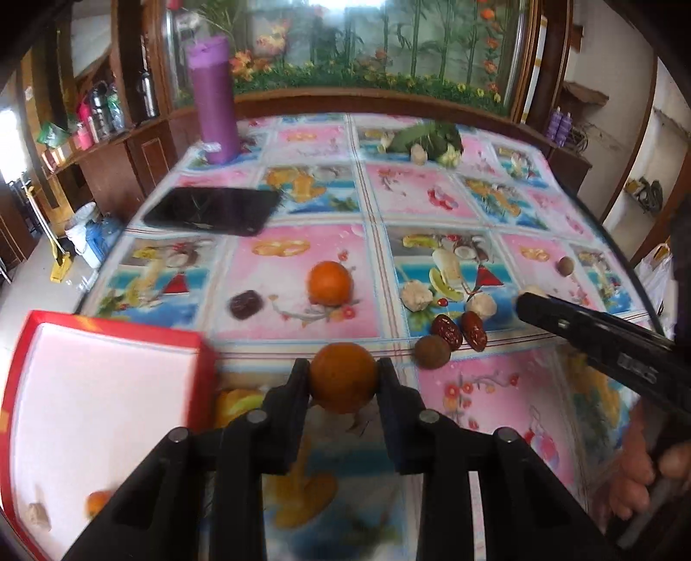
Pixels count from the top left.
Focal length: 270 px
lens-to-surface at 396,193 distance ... 0.307 meters
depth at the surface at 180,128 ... 0.937 meters
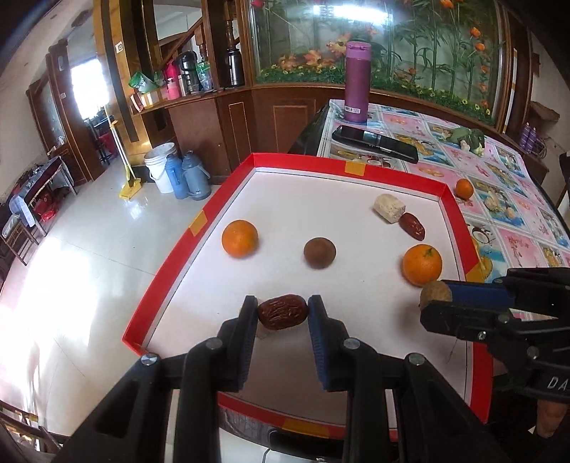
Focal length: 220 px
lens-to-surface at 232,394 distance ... 0.118 meters
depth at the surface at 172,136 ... 1.717 meters
